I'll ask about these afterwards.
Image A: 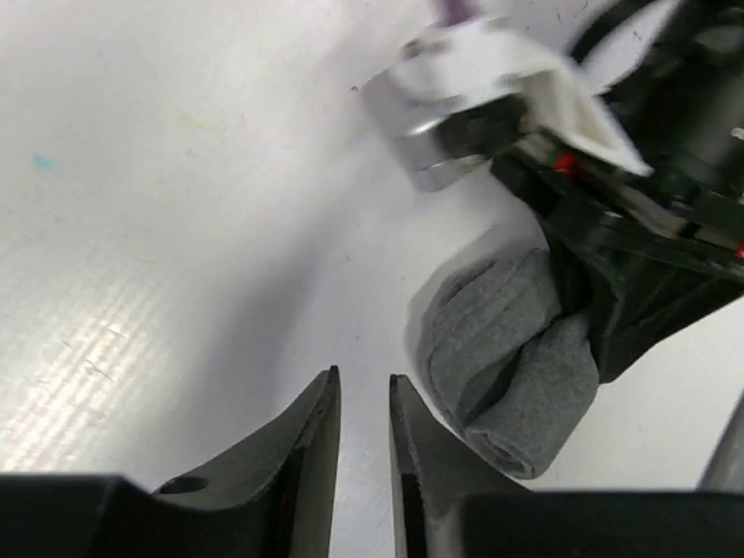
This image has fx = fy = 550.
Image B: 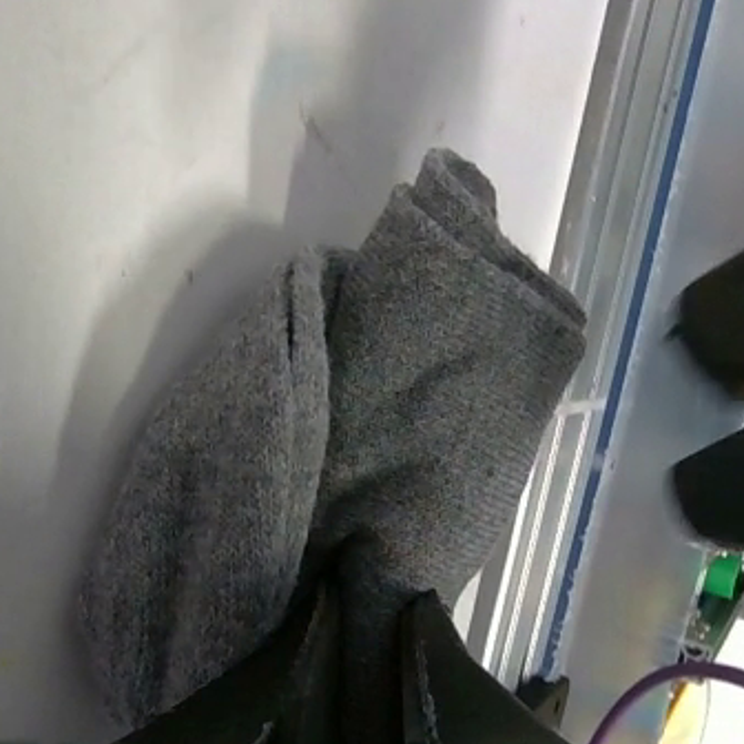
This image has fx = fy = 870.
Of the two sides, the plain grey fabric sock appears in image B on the left.
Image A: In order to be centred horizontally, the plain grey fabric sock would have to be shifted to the left.
